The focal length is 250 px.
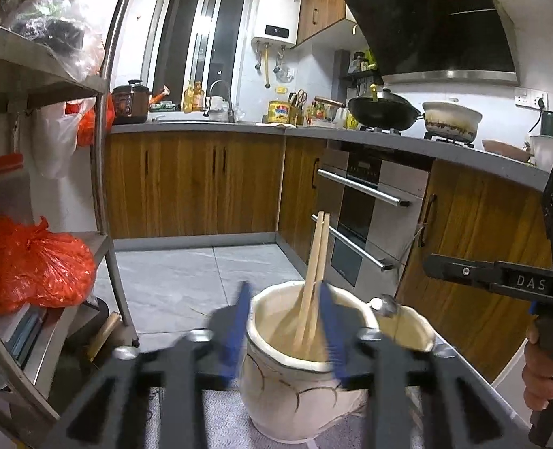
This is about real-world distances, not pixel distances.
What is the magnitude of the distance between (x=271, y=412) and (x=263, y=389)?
0.066 ft

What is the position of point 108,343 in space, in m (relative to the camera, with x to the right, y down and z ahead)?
(-0.543, 0.379, 0.601)

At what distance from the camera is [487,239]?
0.411 metres

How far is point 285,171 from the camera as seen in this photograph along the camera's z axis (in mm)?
1511

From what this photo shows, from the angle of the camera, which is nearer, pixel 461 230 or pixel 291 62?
pixel 461 230

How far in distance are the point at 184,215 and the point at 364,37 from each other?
5.110ft

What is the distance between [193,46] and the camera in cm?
161.6

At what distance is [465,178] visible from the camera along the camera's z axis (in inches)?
18.27

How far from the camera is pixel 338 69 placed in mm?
1647

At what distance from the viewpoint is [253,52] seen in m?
1.679

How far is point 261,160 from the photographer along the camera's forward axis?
1.498 meters

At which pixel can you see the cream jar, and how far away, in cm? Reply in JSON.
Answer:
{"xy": [306, 400], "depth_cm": 11.7}

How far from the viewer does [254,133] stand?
1423mm

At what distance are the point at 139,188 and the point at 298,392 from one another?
1.465 metres

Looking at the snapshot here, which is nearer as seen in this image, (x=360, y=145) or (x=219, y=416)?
(x=219, y=416)

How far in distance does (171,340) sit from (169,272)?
516mm

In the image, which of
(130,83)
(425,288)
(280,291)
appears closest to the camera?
(280,291)

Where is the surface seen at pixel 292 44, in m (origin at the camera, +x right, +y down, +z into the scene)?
(0.117, -1.451, 1.631)
